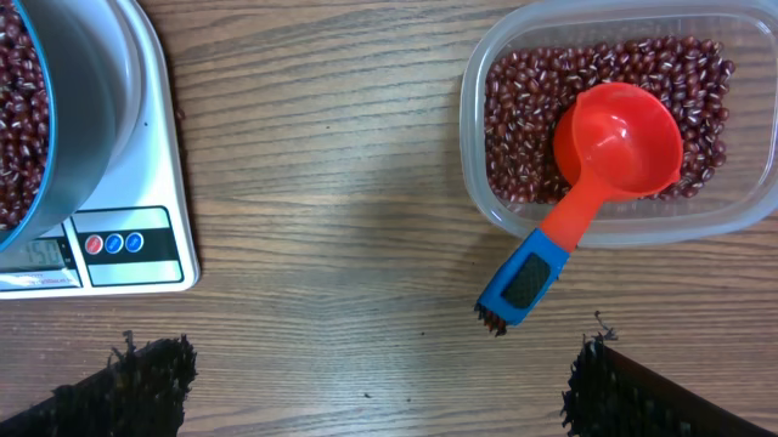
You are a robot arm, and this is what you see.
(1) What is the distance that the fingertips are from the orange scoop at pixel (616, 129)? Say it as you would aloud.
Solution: Twenty centimetres.
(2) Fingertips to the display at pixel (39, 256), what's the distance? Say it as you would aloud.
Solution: Twenty-nine centimetres.
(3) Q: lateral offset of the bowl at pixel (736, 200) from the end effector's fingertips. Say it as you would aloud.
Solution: Right eighteen centimetres.
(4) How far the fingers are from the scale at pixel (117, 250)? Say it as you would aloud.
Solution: Twenty-five centimetres.
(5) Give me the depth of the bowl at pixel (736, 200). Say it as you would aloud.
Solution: Twenty-one centimetres.
